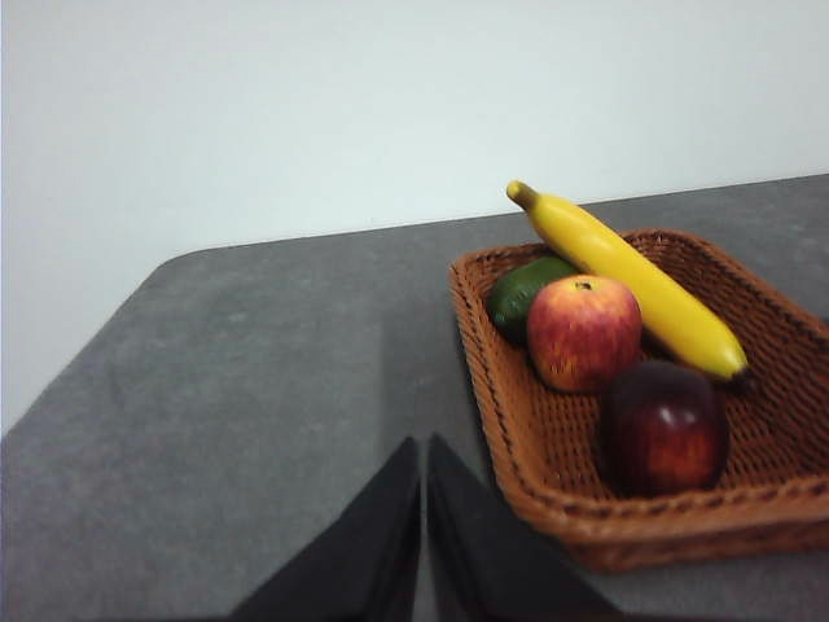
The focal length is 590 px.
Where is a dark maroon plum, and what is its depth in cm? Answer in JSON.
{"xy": [662, 430], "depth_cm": 27.2}
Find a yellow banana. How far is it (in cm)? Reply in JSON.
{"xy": [631, 276], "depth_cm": 39.8}
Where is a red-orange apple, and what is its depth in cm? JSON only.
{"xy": [582, 331], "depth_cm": 34.1}
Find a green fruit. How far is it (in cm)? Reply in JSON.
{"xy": [525, 290], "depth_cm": 40.9}
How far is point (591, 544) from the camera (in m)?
0.22
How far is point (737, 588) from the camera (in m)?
0.26
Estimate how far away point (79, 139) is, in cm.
66.5
